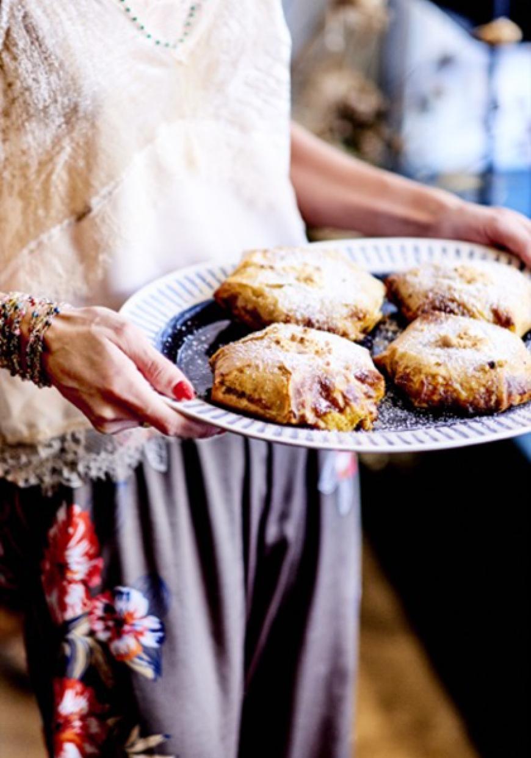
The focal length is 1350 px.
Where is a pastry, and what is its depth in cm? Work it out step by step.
Position in the image: (299, 378)
Endpoints: (211, 364), (384, 390)
Span in pixels = sqrt((384 - 211)**2 + (390 - 364)**2) = 175 px
Actual span ~ 13.2 cm
Distance = focal length * actual span / span in pixels = 1350 * 13.2 / 175 = 101.8 cm
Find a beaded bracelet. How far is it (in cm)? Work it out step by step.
Position in the image: (39, 343)
Endpoints: (33, 383), (46, 301)
Span in pixels = sqrt((46 - 33)**2 + (383 - 301)**2) = 83 px
Actual span ~ 6.1 cm
Distance = focal length * actual span / span in pixels = 1350 * 6.1 / 83 = 99.2 cm
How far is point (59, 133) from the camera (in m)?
1.057
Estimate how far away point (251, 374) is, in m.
1.006
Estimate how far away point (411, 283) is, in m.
1.179
